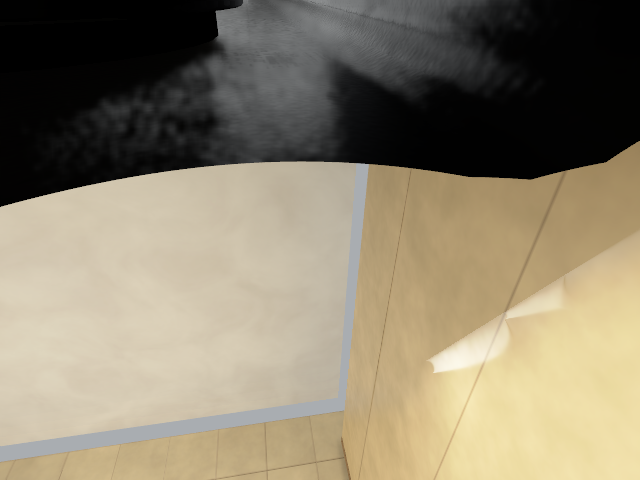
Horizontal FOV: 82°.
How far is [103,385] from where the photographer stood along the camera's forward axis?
2.153 m

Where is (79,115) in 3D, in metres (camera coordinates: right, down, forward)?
(-0.017, -0.009, 0.025)

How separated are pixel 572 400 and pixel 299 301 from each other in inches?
63.62

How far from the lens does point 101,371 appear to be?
2086 mm

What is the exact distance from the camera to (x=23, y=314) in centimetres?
178.1

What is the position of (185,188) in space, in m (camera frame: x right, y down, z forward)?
(-0.566, -0.217, 1.557)

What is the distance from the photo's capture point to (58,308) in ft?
5.888

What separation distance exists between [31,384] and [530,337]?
2.520m

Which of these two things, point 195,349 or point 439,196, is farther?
point 195,349

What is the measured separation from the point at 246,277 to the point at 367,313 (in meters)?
0.697

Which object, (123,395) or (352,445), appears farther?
(123,395)

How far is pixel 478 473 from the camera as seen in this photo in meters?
0.733

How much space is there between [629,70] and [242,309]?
6.770 ft

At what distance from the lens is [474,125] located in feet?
0.074

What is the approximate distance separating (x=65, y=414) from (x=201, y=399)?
0.793 metres

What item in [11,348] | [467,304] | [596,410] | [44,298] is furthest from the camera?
[11,348]

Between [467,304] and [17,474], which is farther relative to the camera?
[17,474]

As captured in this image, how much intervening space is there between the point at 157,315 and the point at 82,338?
0.410 meters

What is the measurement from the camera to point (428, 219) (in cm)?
86.6

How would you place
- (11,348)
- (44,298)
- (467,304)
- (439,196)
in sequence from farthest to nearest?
(11,348)
(44,298)
(439,196)
(467,304)

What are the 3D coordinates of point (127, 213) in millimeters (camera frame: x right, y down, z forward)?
(-821, -113, 1577)

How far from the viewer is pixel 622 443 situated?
1.373ft

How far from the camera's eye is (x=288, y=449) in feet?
7.631
